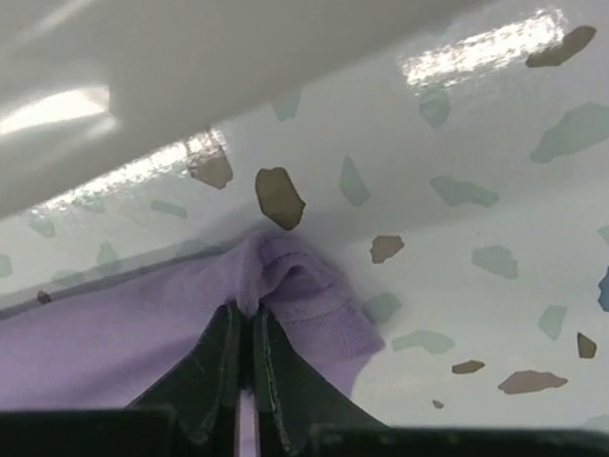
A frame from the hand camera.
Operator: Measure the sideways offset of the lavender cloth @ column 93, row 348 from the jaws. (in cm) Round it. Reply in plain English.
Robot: I'd say 5 cm left.
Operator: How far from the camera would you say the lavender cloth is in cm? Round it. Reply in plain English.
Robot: Somewhere near 19 cm.
